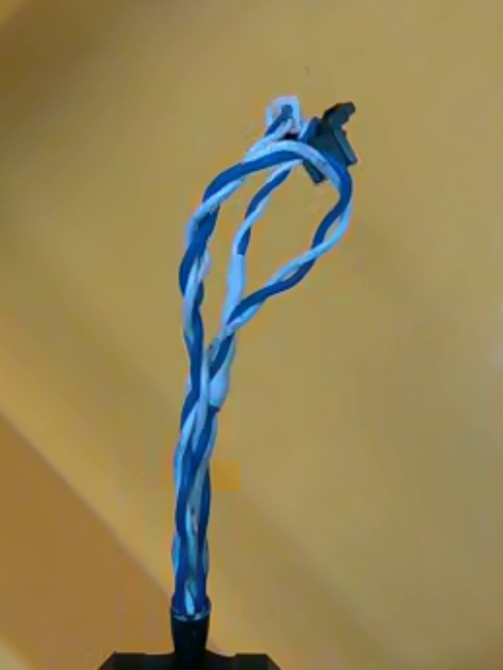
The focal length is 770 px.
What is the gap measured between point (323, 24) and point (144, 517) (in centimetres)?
16.5

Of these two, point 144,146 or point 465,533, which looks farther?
point 465,533

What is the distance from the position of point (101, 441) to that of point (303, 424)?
6.6cm

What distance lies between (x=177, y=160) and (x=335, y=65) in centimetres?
5.0

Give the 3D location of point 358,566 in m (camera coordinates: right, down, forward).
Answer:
(0.035, 0.076, 0.261)

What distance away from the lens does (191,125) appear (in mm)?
213

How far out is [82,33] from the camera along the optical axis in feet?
0.674

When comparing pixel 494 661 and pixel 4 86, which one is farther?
pixel 494 661

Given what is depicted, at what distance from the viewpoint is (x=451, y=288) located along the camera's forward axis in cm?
22.4

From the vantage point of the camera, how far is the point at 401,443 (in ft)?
0.798

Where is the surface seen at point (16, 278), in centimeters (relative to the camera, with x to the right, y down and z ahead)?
(-7.3, -1.8, 23.3)

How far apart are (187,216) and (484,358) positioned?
0.317ft

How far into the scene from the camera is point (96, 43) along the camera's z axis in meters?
0.206

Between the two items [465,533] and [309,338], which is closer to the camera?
[309,338]

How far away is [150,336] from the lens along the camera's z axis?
0.237 m

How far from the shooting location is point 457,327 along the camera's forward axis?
229mm

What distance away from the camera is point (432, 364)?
9.18 inches
